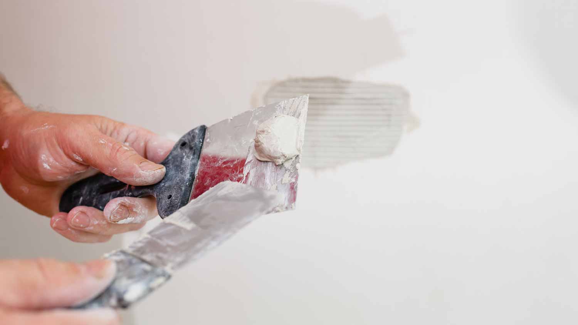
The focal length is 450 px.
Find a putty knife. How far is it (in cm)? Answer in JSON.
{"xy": [203, 164], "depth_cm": 34.5}
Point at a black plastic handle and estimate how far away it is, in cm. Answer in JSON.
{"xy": [160, 191], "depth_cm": 35.5}
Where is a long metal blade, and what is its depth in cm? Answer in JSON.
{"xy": [204, 224], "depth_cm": 27.1}
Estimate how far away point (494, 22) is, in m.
0.51
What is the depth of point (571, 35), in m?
0.50
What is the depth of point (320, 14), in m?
0.53
